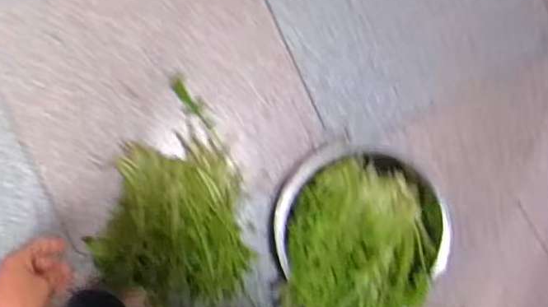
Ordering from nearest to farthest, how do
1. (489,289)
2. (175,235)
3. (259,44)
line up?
(175,235), (259,44), (489,289)

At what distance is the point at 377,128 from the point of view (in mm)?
1224

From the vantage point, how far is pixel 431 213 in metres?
1.149

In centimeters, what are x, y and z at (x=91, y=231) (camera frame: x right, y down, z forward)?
(-36.1, 15.4, 108.9)

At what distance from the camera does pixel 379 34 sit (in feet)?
4.009

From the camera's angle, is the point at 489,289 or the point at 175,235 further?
the point at 489,289

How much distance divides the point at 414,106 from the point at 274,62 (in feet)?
1.050

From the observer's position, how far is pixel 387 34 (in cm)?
122.3

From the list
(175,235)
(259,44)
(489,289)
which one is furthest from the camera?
(489,289)

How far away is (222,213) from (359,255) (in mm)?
273

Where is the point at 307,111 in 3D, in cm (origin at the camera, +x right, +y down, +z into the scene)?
(6.7, -8.5, 119.2)

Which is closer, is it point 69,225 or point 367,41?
point 69,225

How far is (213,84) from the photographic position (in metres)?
1.148

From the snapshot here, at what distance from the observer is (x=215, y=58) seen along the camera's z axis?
1.150m

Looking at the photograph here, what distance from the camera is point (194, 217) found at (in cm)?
104.5

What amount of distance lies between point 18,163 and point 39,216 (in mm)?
109

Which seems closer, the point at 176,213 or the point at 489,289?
the point at 176,213

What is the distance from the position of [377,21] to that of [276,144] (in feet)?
1.070

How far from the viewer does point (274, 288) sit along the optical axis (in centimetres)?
114.6

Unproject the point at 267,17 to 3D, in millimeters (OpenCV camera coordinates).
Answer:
(-16, -273, 1180)

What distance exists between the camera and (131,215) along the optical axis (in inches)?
40.46

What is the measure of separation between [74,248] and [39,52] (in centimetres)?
38.7

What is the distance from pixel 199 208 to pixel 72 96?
0.331m
